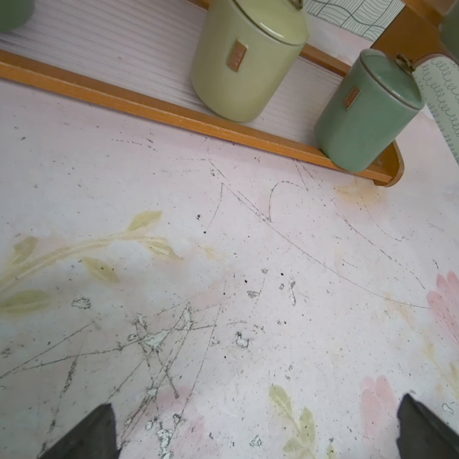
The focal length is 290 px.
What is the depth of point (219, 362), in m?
0.21
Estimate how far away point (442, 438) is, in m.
0.08
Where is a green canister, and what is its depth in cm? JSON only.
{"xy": [374, 104], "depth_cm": 27.3}
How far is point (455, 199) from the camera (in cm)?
52.1
